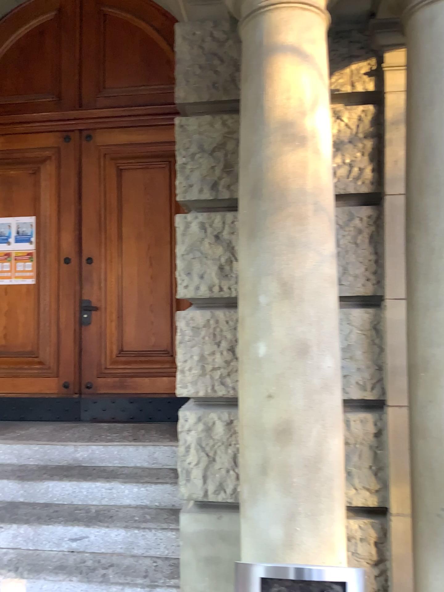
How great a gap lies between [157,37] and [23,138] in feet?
4.99

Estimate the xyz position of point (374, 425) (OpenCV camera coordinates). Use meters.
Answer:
(0.75, 0.66, 2.38)

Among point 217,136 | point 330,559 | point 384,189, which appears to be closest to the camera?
point 330,559

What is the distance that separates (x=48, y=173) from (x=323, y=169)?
3257 millimetres

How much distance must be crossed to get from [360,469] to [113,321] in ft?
8.45

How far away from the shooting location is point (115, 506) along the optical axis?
3.12 metres

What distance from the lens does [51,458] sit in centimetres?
354

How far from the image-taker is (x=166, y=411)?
413 cm

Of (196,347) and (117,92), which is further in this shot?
(117,92)

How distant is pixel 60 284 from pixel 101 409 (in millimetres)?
1160

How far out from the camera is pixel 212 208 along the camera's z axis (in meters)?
2.56

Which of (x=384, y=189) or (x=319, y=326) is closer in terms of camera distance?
(x=319, y=326)

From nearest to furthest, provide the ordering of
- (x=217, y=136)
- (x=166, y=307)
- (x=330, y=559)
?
(x=330, y=559) < (x=217, y=136) < (x=166, y=307)

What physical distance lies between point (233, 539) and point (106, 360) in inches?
86.8

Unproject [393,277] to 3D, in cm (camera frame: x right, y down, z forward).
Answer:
(83, -6, 237)

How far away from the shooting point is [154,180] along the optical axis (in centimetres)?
430

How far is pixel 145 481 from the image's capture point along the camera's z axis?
3.30 m

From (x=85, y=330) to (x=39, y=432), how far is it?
91cm

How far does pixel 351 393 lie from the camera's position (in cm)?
242

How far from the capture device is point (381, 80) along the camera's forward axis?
7.94 ft

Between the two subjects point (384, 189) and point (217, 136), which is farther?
point (217, 136)

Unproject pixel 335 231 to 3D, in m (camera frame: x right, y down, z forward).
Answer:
(0.57, -0.29, 2.46)

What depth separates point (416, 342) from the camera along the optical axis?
6.04 ft
